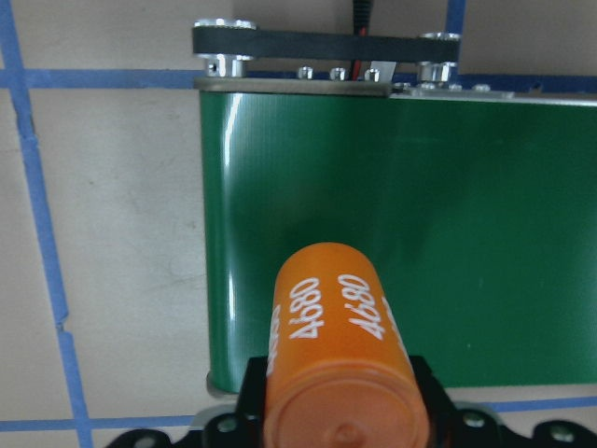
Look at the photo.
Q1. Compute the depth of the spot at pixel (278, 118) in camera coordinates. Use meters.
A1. About 0.18 m from the camera.

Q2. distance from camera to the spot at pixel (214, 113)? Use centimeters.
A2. I'd say 18 cm.

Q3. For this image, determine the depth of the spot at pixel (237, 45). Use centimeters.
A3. 17 cm or so.

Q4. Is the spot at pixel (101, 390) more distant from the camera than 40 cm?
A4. No

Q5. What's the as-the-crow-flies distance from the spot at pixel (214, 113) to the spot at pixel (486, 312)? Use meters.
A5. I get 0.16 m.

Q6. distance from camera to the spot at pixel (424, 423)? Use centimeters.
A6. Depth: 12 cm.

